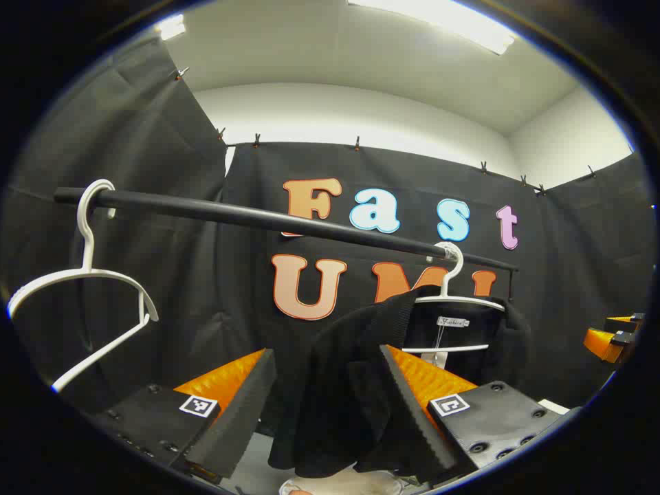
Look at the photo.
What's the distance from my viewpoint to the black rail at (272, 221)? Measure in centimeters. Looks like 19.2 centimeters.
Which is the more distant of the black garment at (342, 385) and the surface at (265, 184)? The surface at (265, 184) sits farther back.
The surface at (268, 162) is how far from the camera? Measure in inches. The camera is 46.1 inches from the surface at (268, 162).
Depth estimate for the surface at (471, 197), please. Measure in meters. Looks like 1.053 meters.
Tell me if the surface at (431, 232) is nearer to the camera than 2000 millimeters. Yes.
